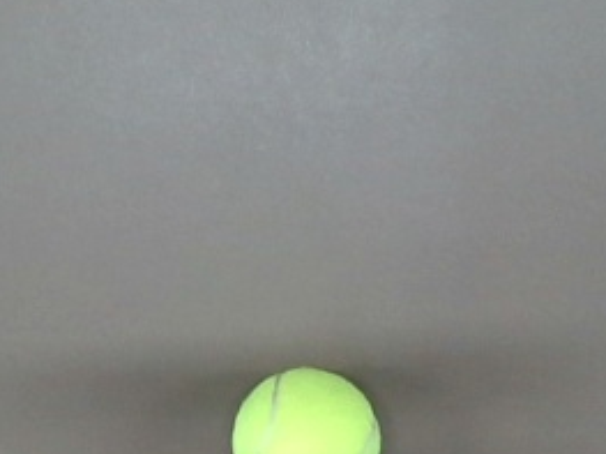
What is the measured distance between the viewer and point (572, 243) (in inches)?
14.95

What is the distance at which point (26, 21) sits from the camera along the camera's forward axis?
1.225 feet

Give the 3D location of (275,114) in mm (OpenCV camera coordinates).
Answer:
(-12, -46, 375)

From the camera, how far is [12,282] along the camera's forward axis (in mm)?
381

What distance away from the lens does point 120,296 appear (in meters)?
0.383

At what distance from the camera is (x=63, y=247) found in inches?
14.97

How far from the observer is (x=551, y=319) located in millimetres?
383

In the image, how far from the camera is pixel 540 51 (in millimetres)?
373

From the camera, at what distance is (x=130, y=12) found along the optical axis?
1.223ft

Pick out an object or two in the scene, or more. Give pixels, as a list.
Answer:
- ball (305, 441)

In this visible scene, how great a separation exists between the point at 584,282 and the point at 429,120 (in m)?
0.094

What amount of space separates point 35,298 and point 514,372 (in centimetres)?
21.0

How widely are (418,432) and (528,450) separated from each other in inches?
1.95

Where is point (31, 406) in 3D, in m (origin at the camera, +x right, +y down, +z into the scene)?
(-0.121, 0.080, 0.387)

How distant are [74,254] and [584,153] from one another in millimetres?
217
